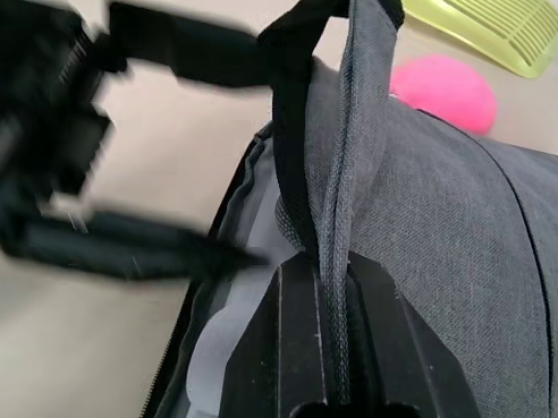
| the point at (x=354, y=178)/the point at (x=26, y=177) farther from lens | The point at (x=26, y=177). |
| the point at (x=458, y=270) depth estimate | 11.6 cm. |
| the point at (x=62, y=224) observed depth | 12.3 cm. |
